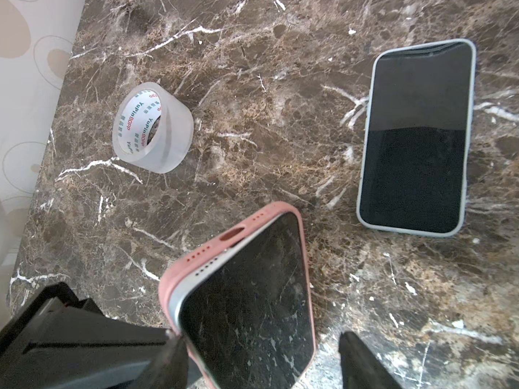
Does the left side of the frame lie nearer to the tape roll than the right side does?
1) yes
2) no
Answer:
1)
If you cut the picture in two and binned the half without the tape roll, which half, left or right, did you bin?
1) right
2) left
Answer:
1)
